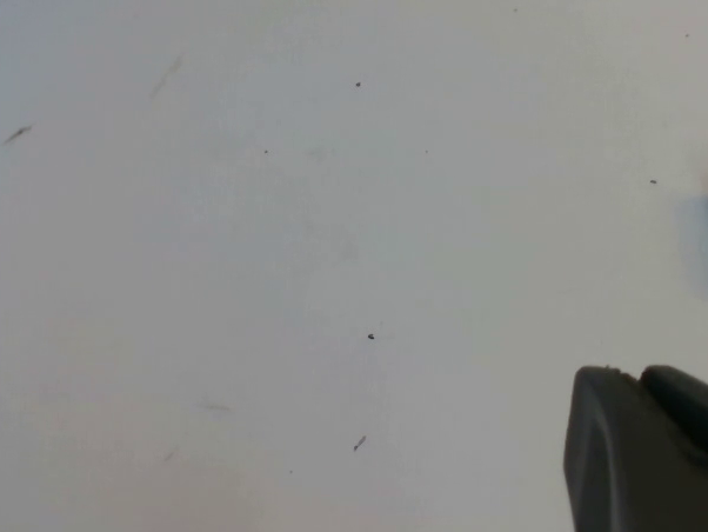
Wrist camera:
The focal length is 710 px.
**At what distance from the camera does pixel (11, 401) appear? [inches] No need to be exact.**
11in

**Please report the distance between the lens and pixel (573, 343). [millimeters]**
284mm

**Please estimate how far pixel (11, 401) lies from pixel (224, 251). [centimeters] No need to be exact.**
11cm

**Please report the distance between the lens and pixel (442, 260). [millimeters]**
326mm

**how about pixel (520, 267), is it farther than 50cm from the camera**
no

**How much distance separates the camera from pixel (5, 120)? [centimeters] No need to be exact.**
45cm

